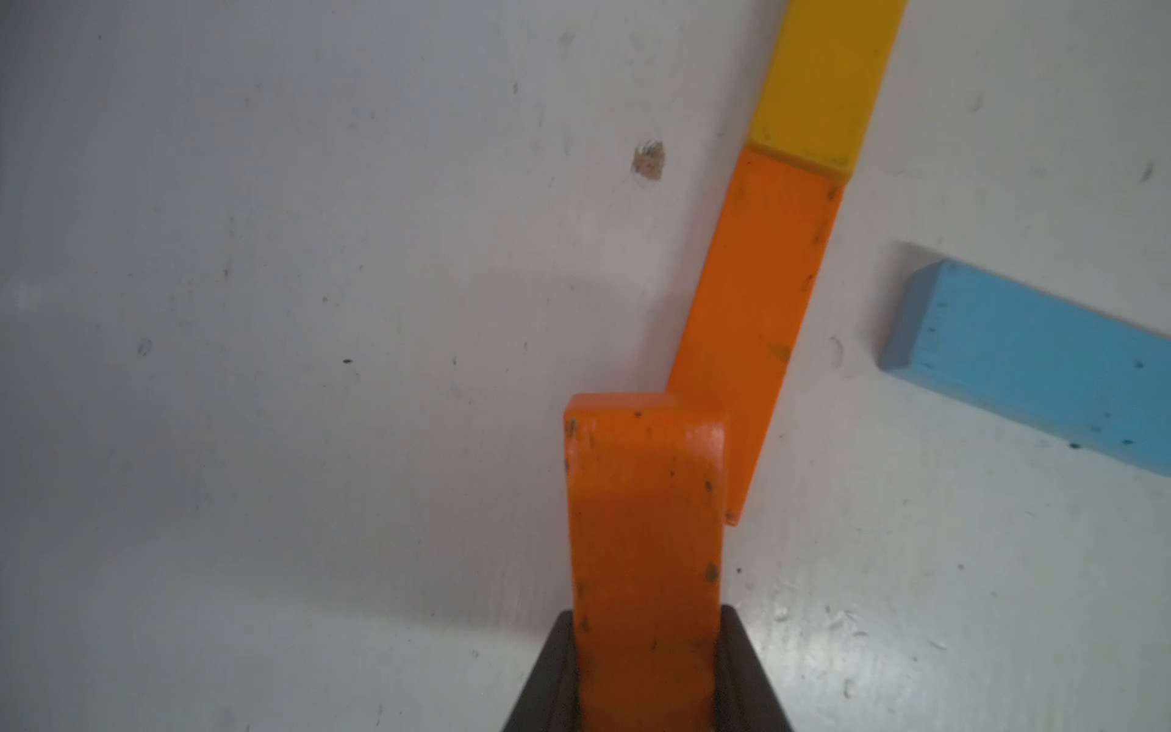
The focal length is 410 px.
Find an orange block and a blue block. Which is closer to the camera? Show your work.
Orange block: pixel (644, 583), depth ≈ 7.0 cm
Blue block: pixel (1002, 346), depth ≈ 10.6 cm
Comparison: 7.0 < 10.6
Closer: orange block
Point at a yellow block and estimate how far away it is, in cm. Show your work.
Pixel: (811, 120)
Edges: (773, 59), (877, 92)
Apparent size = √((877 − 773)² + (92 − 59)²) = 109 px
Actual size ≈ 2.7 cm
Distance from the camera = focal length × actual size / apparent size = 410 × 2.7 / 109 = 10.2 cm
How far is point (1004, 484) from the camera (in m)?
0.117
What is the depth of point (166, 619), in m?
0.126
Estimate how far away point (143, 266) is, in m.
0.127
